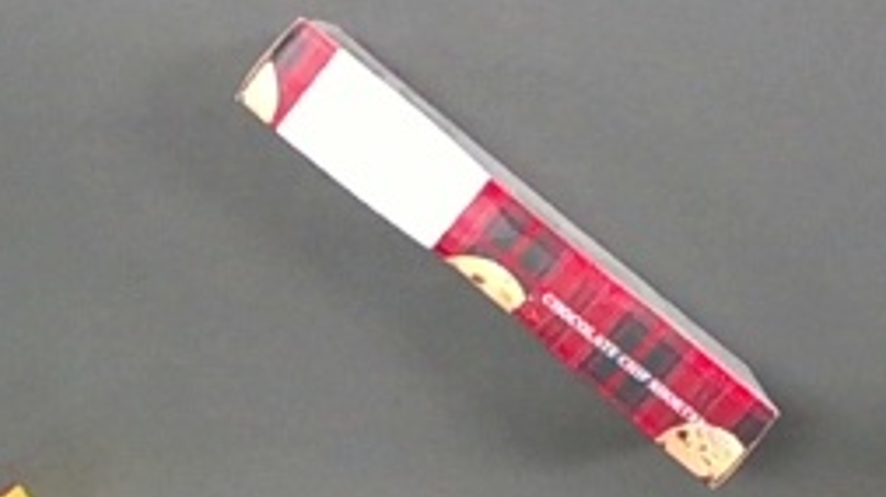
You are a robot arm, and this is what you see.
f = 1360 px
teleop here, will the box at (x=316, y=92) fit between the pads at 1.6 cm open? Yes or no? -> No
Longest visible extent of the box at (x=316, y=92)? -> 22.9 cm
